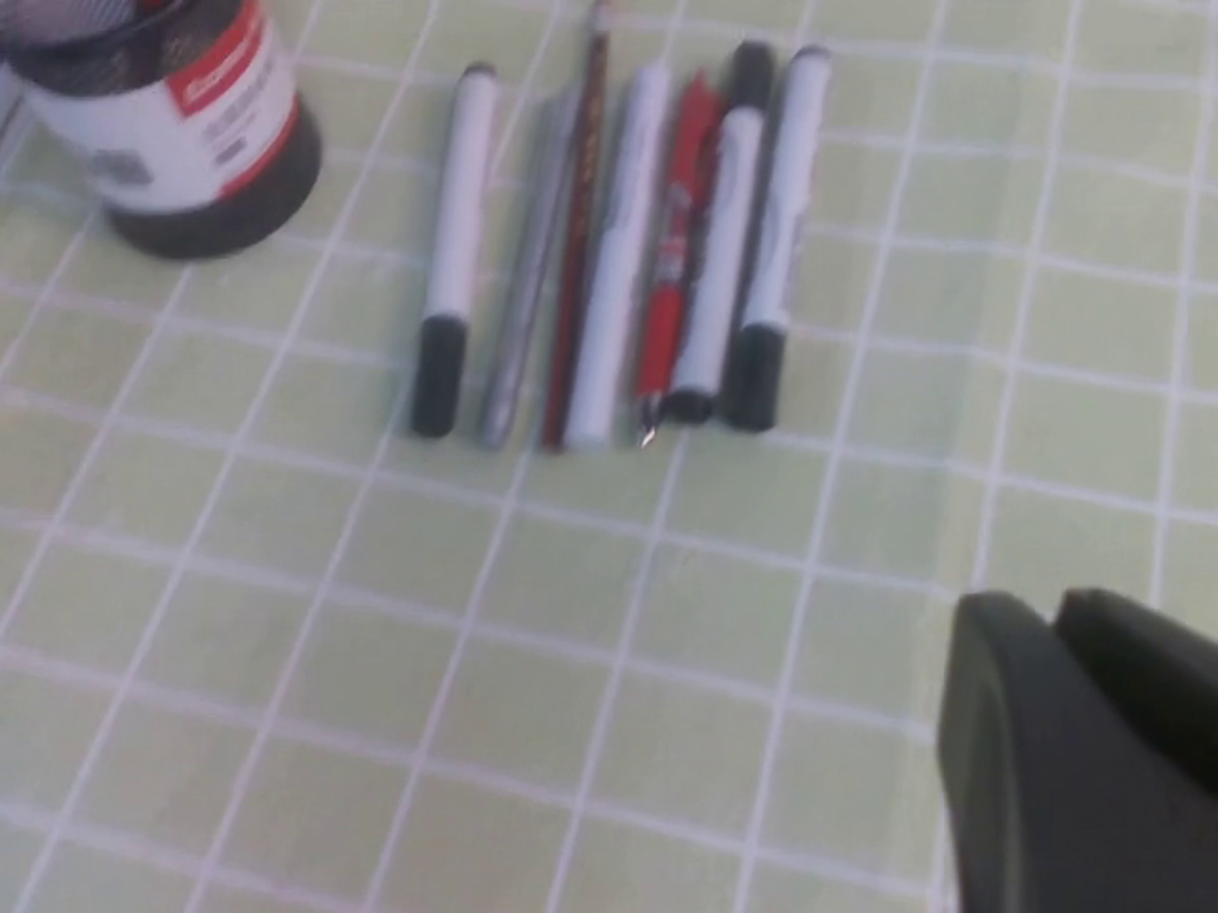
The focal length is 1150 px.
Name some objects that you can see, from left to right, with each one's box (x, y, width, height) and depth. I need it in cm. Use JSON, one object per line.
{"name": "white marker", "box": [411, 63, 86, 374], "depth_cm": 39.0}
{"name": "silver pen", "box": [480, 89, 99, 362], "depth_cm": 41.2}
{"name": "brown pencil", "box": [542, 0, 69, 451], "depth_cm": 38.7}
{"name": "white marker", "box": [563, 63, 107, 386], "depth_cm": 37.9}
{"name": "red pen", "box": [636, 72, 85, 375], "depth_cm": 39.6}
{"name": "white marker", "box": [664, 42, 111, 382], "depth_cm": 35.9}
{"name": "white marker", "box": [721, 46, 111, 386], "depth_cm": 35.8}

